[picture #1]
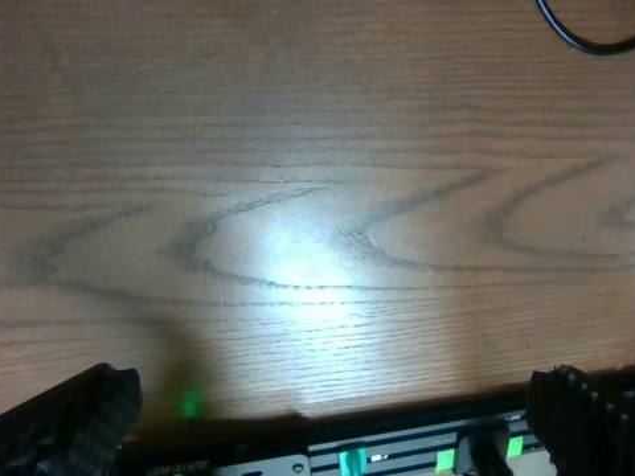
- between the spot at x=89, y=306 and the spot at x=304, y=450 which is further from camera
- the spot at x=304, y=450
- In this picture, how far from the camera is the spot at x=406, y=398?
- ~36cm
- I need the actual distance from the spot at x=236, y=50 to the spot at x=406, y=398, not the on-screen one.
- ~29cm
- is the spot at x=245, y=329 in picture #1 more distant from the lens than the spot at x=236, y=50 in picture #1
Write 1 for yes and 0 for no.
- 1
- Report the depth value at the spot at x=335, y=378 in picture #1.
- ~34cm
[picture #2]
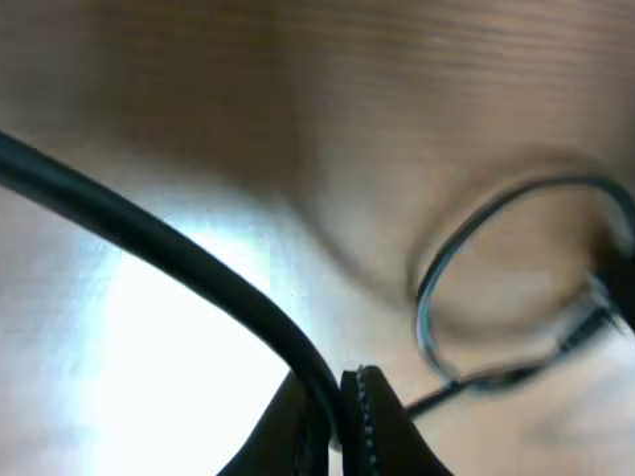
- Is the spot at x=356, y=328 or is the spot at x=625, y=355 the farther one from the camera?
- the spot at x=625, y=355
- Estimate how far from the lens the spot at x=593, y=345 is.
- ~20cm
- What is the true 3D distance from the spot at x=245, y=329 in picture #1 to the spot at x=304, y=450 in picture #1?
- ~11cm
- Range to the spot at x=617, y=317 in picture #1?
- ~35cm
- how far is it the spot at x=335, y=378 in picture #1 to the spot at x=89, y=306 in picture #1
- ~18cm
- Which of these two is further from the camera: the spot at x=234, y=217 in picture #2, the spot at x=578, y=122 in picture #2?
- the spot at x=578, y=122 in picture #2
